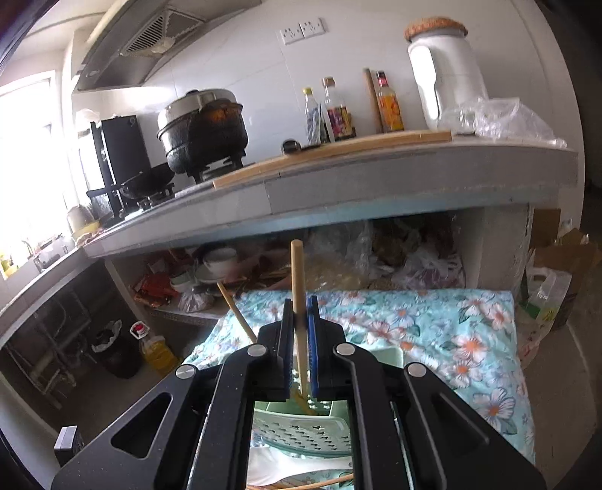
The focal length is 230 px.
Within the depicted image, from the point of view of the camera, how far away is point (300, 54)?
0.670m

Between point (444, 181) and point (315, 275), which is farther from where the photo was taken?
point (315, 275)

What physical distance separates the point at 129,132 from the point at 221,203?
3.868ft

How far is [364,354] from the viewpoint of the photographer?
76 mm

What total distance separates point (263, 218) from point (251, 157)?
670 mm

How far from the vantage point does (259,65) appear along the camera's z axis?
73.5cm

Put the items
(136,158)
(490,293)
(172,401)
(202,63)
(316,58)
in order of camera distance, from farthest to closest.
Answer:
(136,158), (202,63), (316,58), (490,293), (172,401)

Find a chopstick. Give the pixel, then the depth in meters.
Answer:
[298, 271], 0.107 meters

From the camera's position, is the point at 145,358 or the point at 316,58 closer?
the point at 316,58

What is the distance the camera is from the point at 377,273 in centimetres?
61.9

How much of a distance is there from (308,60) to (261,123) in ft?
1.118

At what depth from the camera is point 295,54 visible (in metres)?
0.677

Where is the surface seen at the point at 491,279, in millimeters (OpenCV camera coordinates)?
(411, 64, 360)

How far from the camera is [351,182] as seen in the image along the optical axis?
326 mm

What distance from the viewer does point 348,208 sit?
0.350m

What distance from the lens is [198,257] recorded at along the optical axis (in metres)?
0.946

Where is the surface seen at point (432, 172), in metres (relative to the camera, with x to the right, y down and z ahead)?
(0.192, -0.110, 0.279)

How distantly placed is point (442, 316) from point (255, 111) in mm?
970
